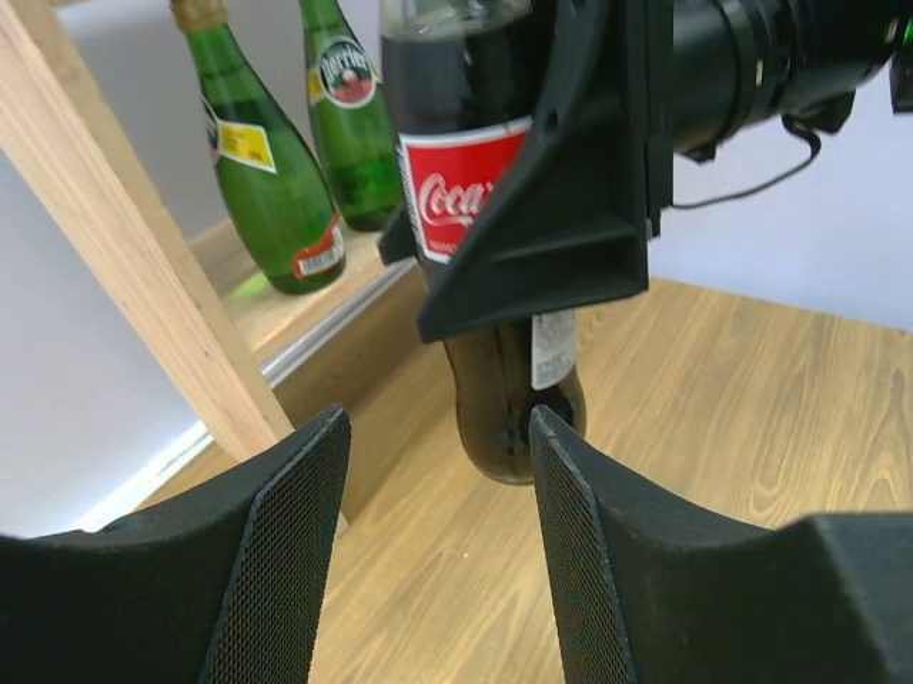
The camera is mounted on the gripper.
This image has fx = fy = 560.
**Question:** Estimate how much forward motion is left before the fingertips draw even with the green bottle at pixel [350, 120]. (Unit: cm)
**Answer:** 29.9 centimeters along the approach axis.

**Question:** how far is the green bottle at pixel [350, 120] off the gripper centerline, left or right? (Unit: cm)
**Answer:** It's 7.2 centimeters left.

